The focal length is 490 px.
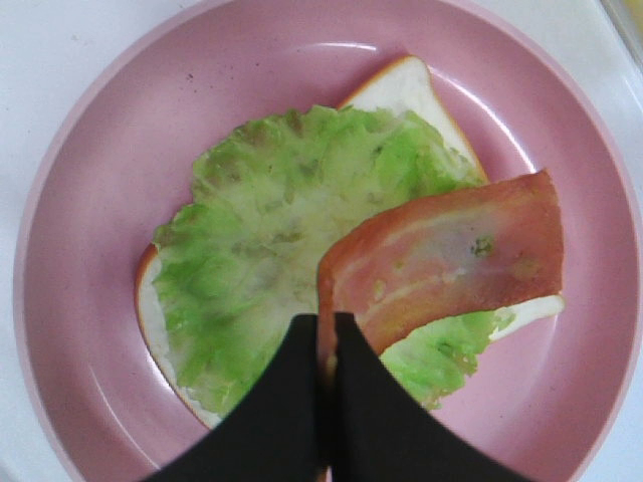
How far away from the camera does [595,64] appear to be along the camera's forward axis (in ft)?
0.668

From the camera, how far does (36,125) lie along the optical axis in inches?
6.93

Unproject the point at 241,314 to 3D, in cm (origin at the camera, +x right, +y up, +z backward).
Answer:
(-2.5, -3.1, -16.0)

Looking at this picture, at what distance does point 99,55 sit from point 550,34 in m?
0.172

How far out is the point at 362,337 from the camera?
102 mm

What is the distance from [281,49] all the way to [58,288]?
10.9cm

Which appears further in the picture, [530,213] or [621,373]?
[621,373]

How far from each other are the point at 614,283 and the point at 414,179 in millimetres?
90

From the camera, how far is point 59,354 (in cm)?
16.3

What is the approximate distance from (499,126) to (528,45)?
0.103ft

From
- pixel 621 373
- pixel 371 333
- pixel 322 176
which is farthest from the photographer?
pixel 621 373

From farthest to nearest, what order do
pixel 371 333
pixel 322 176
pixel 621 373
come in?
pixel 621 373 > pixel 322 176 > pixel 371 333

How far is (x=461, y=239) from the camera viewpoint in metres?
0.149

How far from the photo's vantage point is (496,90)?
18.3cm

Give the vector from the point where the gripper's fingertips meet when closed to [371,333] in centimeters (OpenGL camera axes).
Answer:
(1.4, 0.0, -1.6)

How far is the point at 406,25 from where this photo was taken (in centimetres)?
17.0

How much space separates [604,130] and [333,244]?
10.3cm

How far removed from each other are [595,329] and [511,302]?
0.197ft

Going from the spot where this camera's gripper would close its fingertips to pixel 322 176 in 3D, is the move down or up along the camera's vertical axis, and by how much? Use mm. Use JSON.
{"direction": "up", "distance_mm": 45}

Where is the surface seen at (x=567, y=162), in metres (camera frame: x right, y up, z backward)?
(0.092, 0.021, -0.186)

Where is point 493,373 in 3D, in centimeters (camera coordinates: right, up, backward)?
(6.9, -6.1, -19.9)

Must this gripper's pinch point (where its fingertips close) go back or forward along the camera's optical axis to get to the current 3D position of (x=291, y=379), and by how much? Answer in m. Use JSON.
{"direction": "back", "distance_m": 0.034}

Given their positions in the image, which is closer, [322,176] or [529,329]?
[322,176]

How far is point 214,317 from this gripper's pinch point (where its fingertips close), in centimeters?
5.2

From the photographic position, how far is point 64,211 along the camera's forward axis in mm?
162

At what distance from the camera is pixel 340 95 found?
18.0 centimetres

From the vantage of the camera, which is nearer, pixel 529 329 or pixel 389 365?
pixel 389 365
